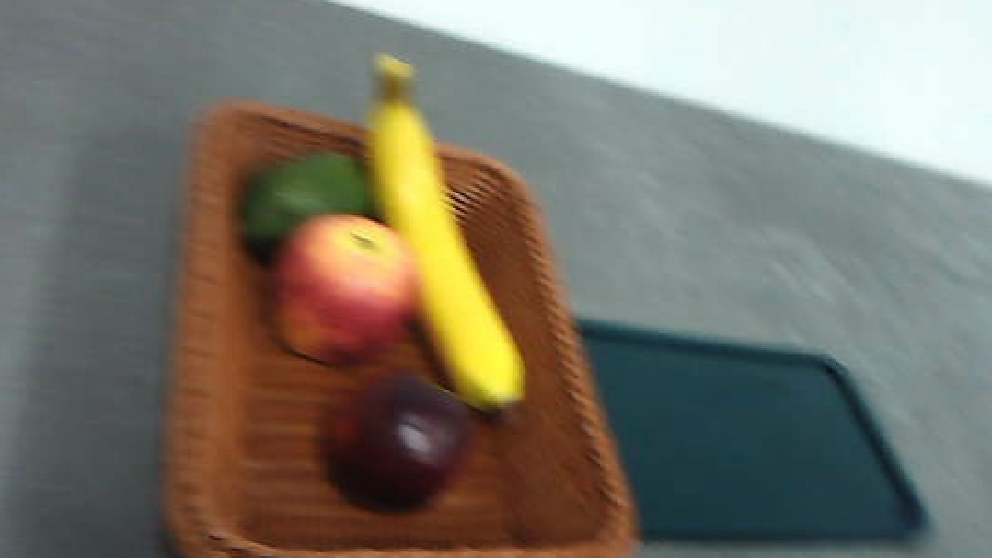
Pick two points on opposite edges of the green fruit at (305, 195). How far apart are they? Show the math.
True span: about 7.3 cm
Edges: (241, 220), (367, 173)
Span in pixels = sqrt((367 - 241)^2 + (220 - 173)^2) = 134 px
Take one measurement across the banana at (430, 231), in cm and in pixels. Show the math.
True span: about 18.1 cm
Edges: (377, 90), (496, 407)
Span in pixels = sqrt((496 - 377)^2 + (407 - 90)^2) = 339 px
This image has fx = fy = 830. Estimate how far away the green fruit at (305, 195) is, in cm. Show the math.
Distance = focal length * true span / span in pixels = 830 * 7.3 / 134 = 45.2 cm
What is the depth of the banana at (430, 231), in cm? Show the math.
Distance = focal length * true span / span in pixels = 830 * 18.1 / 339 = 44.3 cm
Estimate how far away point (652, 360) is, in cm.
55.6
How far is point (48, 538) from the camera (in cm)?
33.3
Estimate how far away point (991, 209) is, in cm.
100.6
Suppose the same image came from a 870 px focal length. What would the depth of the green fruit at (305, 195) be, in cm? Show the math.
Distance = focal length * true span / span in pixels = 870 * 7.3 / 134 = 47.4 cm
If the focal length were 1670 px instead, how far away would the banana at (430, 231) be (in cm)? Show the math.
Distance = focal length * true span / span in pixels = 1670 * 18.1 / 339 = 89.2 cm
